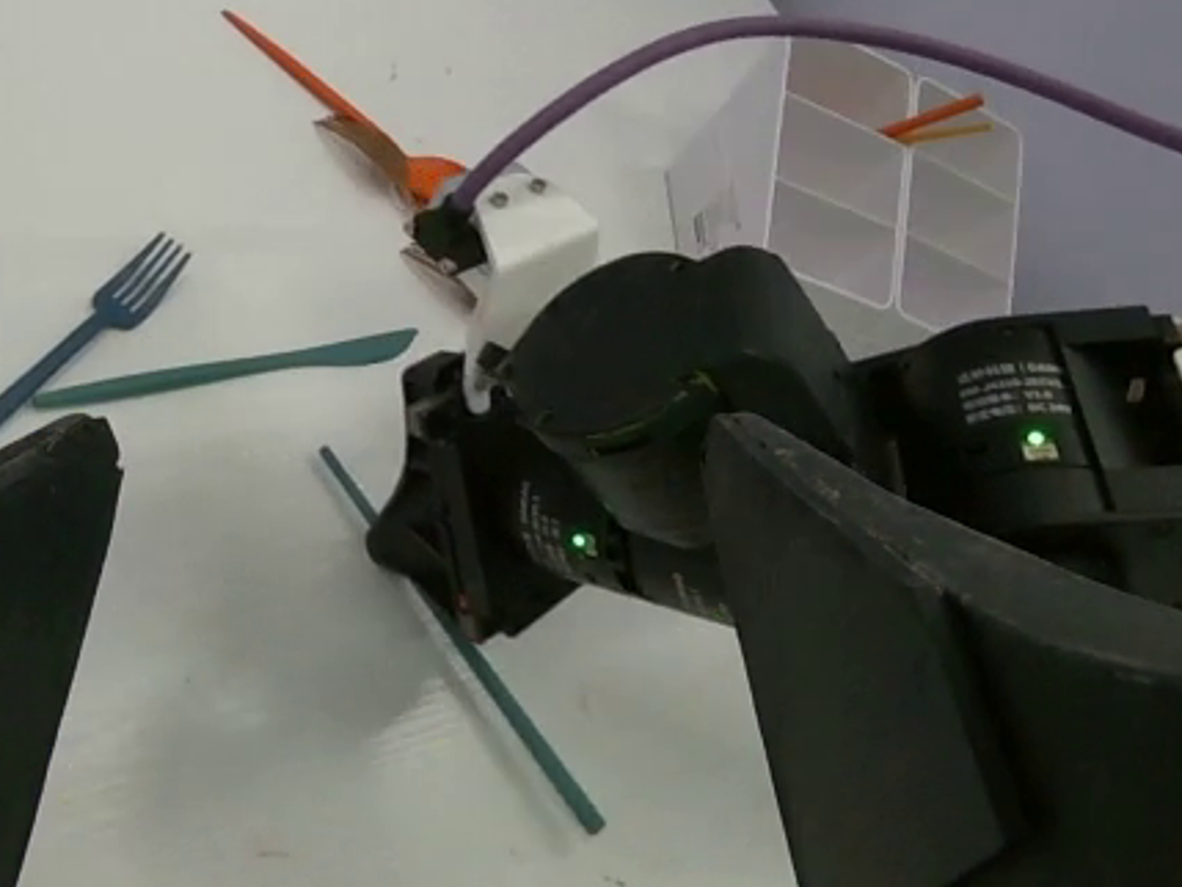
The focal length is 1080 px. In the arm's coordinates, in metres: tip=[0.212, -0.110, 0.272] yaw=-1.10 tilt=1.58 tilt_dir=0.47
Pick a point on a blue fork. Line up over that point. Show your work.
Blue fork: pixel (141, 285)
Where the gripper would land: (52, 854)
Offset right in the picture: about -0.013 m (measured parallel to the ground, though from here the point appears right of the landing spot)
Offset up in the picture: about 0.226 m
Picture right, in the arm's axes = (cos(yaw), sin(yaw)) = (cos(-1.10), sin(-1.10)) = (0.454, -0.891)
Picture up, in the arm's axes = (-sin(yaw), cos(yaw)) = (0.891, 0.454)
Move = offset right * picture right + offset up * picture up = -0.013 * (0.454, -0.891) + 0.226 * (0.891, 0.454) = (0.195, 0.114) m
Target = tip + move = (0.212, -0.110) + (0.195, 0.114) = (0.407, 0.004) m
Length of the move = sqrt(0.195^2 + 0.114^2) = 0.226 m
Already lined up (within 0.02 m)? 0.226 >= 0.02, so no
